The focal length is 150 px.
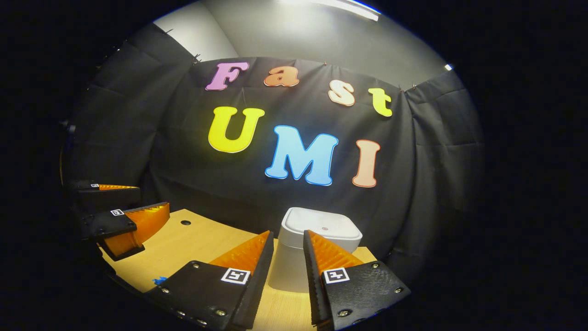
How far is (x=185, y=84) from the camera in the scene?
682 mm

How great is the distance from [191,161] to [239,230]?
507 millimetres

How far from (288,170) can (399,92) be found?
1.20 meters

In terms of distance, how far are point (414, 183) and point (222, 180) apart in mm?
1159

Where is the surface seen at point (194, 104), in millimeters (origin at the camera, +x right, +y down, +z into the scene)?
(-625, -484, 702)

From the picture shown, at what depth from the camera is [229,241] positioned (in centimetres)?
52.3

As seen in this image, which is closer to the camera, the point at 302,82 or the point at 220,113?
the point at 220,113

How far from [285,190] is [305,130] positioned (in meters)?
0.37

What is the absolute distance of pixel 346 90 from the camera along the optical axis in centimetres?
78.0

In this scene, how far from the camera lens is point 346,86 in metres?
0.78

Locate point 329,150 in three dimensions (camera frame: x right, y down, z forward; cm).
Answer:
(20.0, -11.4, 73.6)

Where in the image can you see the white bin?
(294,260)

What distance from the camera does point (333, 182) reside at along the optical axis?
28.74 inches

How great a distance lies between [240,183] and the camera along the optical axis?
0.71 m

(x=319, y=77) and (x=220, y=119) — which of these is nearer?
(x=220, y=119)

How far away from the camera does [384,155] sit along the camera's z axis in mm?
743

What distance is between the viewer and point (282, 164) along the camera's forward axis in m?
0.72
